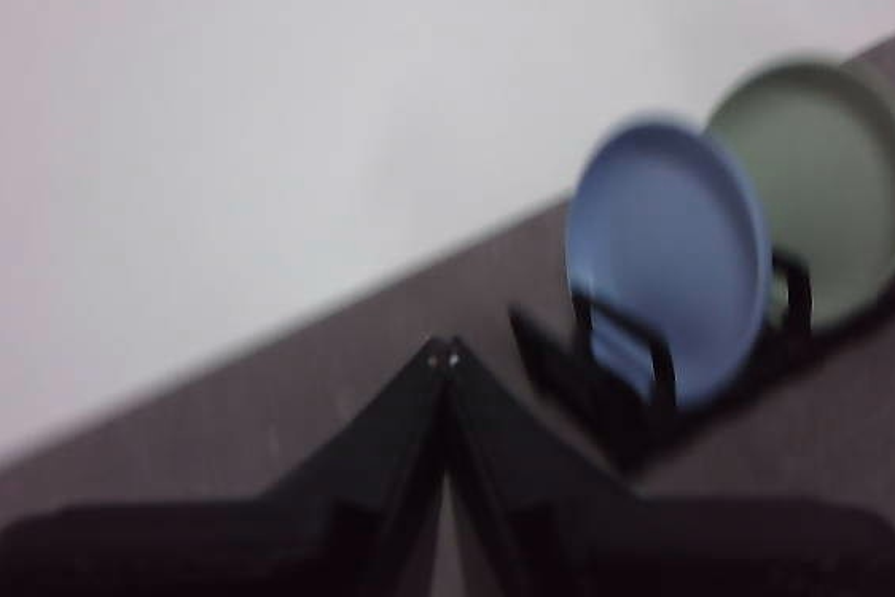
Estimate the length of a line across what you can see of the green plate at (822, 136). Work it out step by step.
Real size ≈ 17.0 cm
Edge pixels: (777, 64), (891, 278)
Size in the image = sqrt((891 - 777)^2 + (278 - 64)^2) = 242 px
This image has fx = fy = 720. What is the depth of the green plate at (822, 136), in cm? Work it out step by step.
Distance = focal length * real size / size in the image = 720 * 17.0 / 242 = 50.6 cm
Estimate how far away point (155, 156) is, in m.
0.711
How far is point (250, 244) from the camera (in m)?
0.763
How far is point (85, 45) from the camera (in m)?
0.670
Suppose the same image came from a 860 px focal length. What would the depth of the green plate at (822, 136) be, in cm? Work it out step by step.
Distance = focal length * real size / size in the image = 860 * 17.0 / 242 = 60.4 cm
